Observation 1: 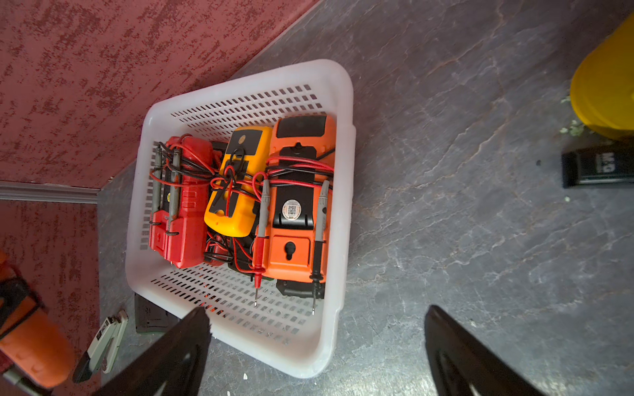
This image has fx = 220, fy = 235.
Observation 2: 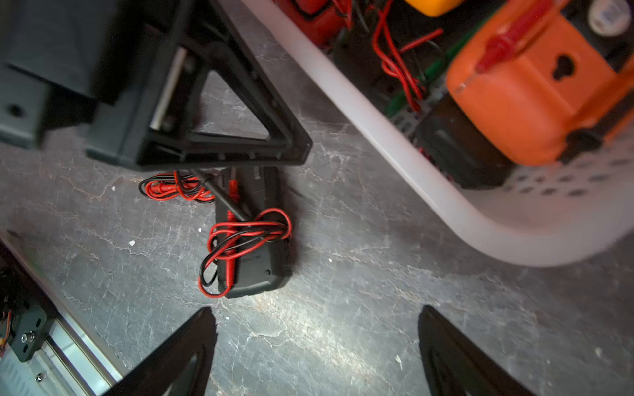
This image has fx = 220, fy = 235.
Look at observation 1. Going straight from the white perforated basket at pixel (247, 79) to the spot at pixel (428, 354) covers 267 millimeters.
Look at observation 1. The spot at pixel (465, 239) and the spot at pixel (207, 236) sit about 334 millimeters from each other.
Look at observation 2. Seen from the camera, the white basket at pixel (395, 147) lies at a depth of 111 millimeters.
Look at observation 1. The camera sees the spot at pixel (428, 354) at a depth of 89 millimeters.
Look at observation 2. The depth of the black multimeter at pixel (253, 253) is 194 millimeters.
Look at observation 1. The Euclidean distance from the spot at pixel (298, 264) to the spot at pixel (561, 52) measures 307 millimeters.
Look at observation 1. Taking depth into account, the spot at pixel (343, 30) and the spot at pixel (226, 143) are 235 millimeters apart.
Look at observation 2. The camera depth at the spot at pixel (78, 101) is 64 millimeters.
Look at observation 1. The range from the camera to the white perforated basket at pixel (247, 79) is 247 millimeters.
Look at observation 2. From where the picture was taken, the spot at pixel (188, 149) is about 85 millimeters away.
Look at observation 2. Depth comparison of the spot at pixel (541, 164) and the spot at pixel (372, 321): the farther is the spot at pixel (372, 321).
